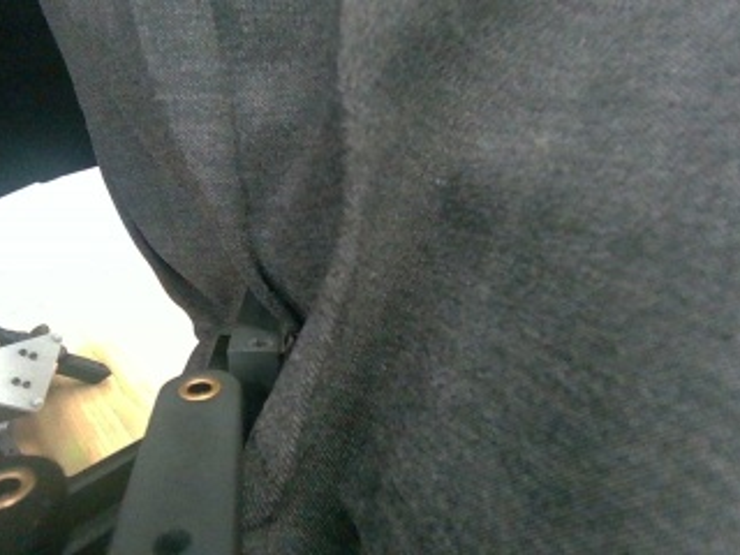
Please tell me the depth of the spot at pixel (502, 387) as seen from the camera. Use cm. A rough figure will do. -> 7 centimeters.
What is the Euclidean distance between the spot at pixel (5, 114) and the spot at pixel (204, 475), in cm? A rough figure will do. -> 122 centimeters.
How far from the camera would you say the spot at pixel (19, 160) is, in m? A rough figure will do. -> 1.05 meters.
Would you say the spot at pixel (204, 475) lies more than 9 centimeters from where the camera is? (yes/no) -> No.
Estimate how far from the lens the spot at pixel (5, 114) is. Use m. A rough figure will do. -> 0.97 meters.
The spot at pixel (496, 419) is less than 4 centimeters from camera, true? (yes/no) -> No.
